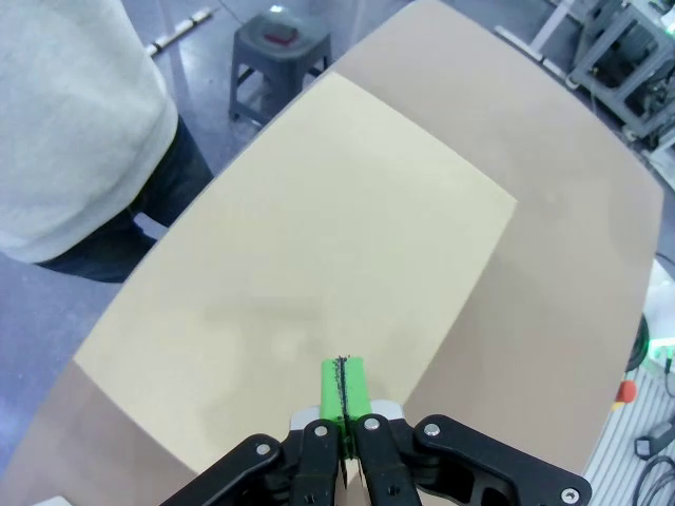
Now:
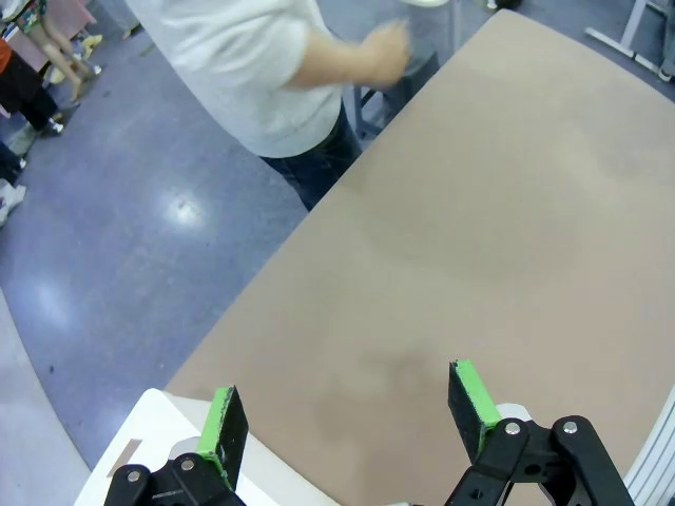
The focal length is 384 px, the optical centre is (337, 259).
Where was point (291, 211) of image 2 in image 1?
hidden
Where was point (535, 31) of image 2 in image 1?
[459, 26]
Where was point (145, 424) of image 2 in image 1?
out of view
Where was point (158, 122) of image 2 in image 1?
hidden
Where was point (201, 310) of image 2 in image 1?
[56, 311]
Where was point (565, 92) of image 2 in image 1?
[488, 106]
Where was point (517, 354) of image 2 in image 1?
hidden
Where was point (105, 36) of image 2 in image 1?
out of view
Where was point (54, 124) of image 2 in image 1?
out of view
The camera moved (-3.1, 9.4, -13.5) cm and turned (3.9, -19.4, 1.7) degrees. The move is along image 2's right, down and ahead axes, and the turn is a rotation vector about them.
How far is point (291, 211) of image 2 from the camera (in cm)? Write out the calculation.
In image 1: hidden, so can't triangulate
Depth ≈ 168.3 cm
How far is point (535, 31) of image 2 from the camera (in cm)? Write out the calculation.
In image 1: (459, 26)
Lens distortion: too large to triangulate
Depth ≈ 61.8 cm
